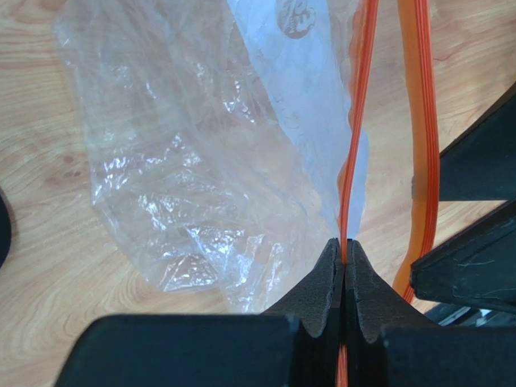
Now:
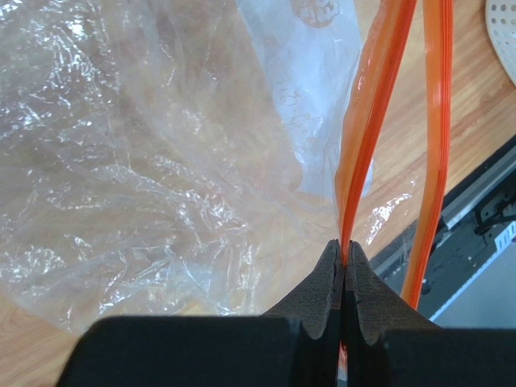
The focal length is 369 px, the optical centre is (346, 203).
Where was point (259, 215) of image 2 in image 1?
[295, 263]
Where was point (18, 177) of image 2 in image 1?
[126, 198]
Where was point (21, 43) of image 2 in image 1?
[155, 111]
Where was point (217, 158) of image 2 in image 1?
[267, 207]
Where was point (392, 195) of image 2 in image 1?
hidden
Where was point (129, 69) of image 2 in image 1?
[217, 133]
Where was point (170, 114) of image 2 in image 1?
[238, 168]
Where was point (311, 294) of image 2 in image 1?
on the gripper
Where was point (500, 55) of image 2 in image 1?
out of view
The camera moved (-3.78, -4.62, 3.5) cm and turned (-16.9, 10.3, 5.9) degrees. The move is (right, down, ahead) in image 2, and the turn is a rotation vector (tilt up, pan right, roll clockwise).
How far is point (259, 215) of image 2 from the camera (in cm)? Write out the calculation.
In image 1: (295, 263)
Lens distortion: small
Corrected for the turn = (295, 263) rotated by (16.9, -10.3, -5.9) degrees = (226, 162)
Shift in y = 162 − 215 = -53 px
Pixels from centre = 162 − 203 = -41 px
Depth = (focal length × move down − pixels from centre × move ahead) / shift = (369 × (-4.62) − (-41) × 3.5) / (-53) = (-1704.78 − (-143.5)) / (-53) = -1561.28 / (-53) = 29.5 cm
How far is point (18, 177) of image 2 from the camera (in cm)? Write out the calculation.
In image 1: (126, 198)
Lens distortion: small
Corrected for the turn = (126, 198) rotated by (16.9, -10.3, -5.9) degrees = (6, 108)
Shift in y = 108 − 177 = -69 px
Pixels from centre = 108 − 203 = -95 px
Depth = (focal length × move down − pixels from centre × move ahead) / shift = (369 × (-4.62) − (-95) × 3.5) / (-69) = (-1704.78 − (-332.5)) / (-69) = -1372.28 / (-69) = 19.9 cm
